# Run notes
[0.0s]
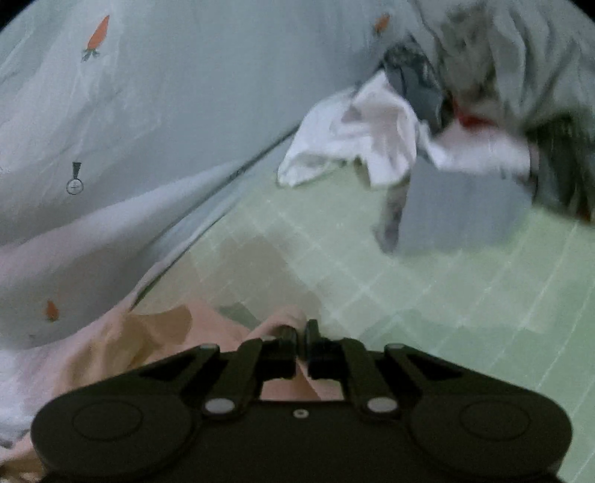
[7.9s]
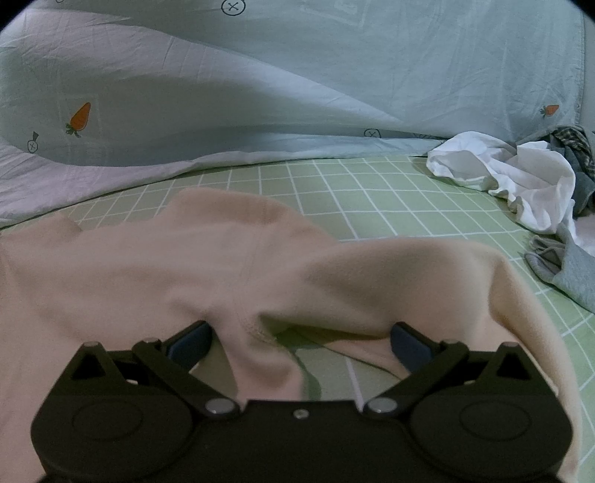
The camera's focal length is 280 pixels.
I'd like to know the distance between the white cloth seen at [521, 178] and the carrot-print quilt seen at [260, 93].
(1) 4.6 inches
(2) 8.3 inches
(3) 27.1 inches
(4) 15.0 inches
4
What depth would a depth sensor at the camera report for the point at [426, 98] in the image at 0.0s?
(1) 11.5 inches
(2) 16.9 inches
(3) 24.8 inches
1
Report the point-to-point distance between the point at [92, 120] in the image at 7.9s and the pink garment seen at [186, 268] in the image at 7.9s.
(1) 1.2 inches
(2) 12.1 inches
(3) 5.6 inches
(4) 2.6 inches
2
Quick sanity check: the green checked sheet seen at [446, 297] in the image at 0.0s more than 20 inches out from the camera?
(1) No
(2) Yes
1
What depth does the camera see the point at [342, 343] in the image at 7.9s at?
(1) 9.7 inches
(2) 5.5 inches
2
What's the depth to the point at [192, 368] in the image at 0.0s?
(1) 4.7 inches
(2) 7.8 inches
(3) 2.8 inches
3
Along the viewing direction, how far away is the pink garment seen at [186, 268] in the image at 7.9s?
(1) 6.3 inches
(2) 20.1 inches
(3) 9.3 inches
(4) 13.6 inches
1
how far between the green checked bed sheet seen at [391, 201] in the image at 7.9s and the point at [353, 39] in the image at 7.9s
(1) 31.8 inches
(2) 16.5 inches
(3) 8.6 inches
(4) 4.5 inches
3
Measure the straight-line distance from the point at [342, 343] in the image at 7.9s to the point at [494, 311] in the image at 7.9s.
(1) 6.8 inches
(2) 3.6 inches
2
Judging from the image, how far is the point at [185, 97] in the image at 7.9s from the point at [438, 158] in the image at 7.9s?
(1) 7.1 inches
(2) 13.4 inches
2
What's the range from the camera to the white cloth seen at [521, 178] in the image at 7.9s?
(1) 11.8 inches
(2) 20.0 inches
1
